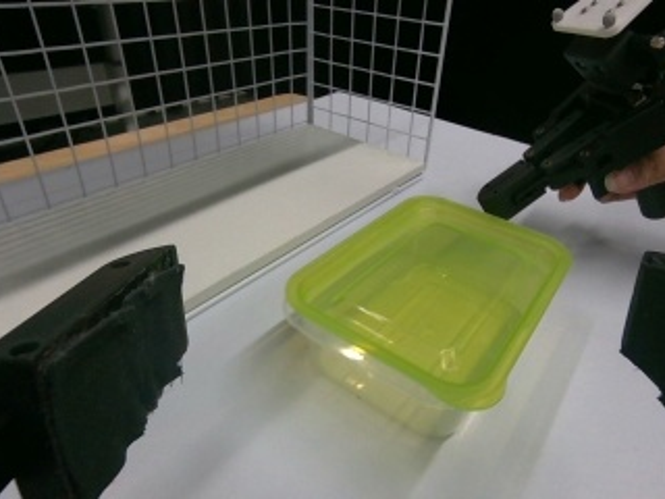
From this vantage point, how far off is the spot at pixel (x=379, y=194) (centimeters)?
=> 39.8 cm
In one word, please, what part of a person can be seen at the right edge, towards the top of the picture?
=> Hand
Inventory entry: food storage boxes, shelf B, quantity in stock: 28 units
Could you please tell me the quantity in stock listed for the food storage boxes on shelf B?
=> The listed quantity in stock is 28 units.
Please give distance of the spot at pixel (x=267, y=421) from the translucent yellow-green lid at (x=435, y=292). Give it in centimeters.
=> 13.5 cm
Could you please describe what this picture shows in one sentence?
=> A clear plastic container with a yellow-green lid sits on a white surface beside a wire-grid rack, with black gripper parts around the edges and a person's fingers at the right.
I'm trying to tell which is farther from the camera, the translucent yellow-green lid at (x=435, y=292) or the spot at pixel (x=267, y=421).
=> The translucent yellow-green lid at (x=435, y=292)
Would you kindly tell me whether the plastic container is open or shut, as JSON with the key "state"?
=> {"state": "shut"}
